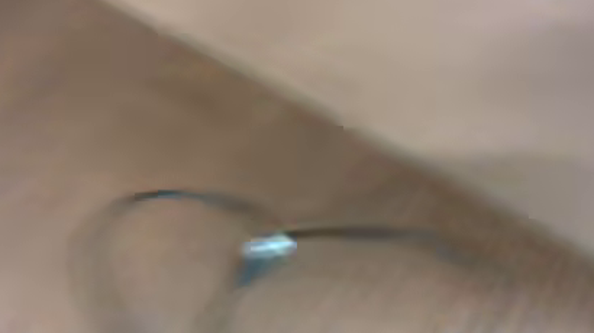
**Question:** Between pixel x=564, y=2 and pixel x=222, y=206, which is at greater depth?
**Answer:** pixel x=222, y=206

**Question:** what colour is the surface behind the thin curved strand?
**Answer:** it's a brownish tan.

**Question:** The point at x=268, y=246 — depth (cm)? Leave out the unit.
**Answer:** 29.7

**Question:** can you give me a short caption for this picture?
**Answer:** a blurry close-up of a thin, looping cable-like thing with a shiny piece on it, against a brownish surface.

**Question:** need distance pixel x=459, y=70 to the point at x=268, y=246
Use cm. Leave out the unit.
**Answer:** 14.9

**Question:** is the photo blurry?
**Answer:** yes, the whole shot is pretty blurry.

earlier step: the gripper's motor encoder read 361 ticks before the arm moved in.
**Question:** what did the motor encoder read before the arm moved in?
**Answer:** 361 ticks

